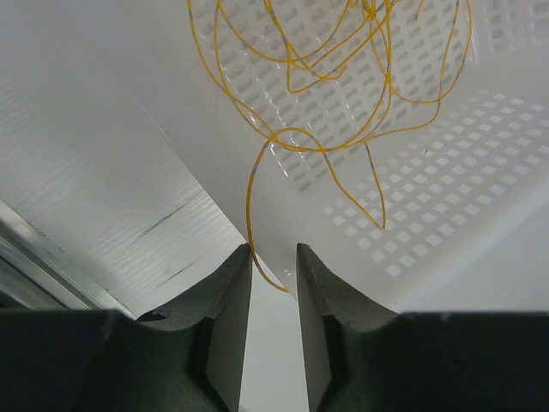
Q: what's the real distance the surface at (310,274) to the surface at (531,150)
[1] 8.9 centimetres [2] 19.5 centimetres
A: [2]
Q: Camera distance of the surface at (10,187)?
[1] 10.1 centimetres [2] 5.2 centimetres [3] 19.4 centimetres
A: [3]
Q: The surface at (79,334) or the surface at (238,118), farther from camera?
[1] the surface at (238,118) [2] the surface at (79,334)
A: [1]
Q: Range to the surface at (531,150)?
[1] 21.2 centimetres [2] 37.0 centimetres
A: [1]
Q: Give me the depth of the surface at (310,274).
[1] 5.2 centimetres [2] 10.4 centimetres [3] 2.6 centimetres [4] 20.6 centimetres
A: [2]
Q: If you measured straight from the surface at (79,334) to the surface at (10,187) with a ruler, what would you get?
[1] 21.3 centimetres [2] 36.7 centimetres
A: [1]
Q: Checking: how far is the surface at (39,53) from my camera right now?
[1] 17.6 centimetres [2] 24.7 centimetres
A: [1]
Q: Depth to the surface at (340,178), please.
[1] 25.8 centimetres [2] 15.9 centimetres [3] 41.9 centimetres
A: [1]
